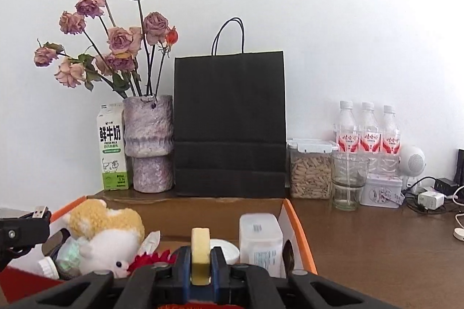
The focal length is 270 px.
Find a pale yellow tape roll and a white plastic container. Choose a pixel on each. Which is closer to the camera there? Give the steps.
Pale yellow tape roll: pixel (201, 254), depth ≈ 12.0 cm
White plastic container: pixel (261, 246), depth ≈ 24.2 cm
Depths: 12.0 < 24.2
Closer to the camera: pale yellow tape roll
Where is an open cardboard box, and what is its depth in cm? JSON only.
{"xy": [221, 214], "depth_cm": 39.5}
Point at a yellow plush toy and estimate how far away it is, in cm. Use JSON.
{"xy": [105, 228], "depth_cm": 31.0}
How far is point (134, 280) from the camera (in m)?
0.083
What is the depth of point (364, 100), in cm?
56.3
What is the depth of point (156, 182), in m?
0.668
